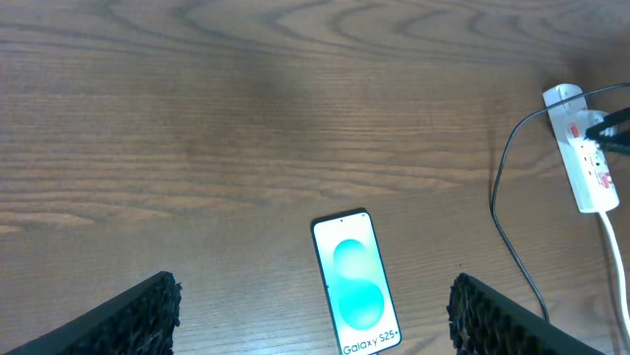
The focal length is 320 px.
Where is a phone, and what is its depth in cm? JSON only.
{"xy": [345, 236], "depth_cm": 37.8}
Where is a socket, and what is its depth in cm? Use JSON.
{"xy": [572, 117], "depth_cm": 47.8}
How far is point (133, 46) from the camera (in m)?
0.37
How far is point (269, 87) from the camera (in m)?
0.41
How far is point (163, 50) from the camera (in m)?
0.38
